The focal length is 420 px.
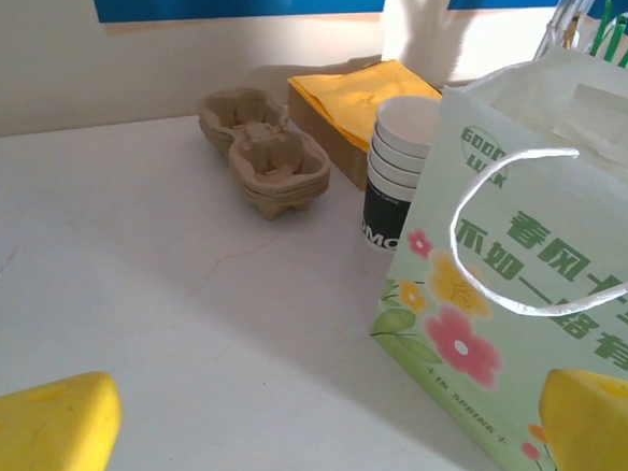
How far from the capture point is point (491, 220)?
0.751 ft

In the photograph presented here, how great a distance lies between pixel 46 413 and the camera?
0.074m

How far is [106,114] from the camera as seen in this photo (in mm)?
629

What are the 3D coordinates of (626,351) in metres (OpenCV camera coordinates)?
(0.152, 0.056, 0.201)

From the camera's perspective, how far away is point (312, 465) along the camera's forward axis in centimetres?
32.9

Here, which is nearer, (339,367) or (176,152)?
(339,367)

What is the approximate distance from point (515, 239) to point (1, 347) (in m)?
0.420

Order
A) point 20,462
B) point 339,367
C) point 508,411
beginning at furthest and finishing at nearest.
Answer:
point 339,367 → point 508,411 → point 20,462

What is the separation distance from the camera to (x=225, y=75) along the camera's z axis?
654 mm

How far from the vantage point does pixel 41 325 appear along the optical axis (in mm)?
390

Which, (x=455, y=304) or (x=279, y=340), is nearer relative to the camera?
(x=455, y=304)

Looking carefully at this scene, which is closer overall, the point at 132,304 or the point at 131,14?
the point at 132,304

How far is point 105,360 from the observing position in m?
0.372

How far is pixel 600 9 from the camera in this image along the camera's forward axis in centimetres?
75.4

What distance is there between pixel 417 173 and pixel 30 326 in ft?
1.250

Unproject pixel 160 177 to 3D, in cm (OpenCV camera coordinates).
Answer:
(-19.5, -7.3, 54.3)

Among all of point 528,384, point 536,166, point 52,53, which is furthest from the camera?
point 52,53

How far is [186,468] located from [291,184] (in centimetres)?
27.6

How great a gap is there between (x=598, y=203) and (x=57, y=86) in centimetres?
64.7

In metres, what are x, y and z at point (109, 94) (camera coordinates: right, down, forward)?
(-0.295, -0.203, 0.610)

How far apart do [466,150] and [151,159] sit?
0.454m

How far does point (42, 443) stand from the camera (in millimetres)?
72

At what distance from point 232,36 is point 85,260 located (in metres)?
0.382
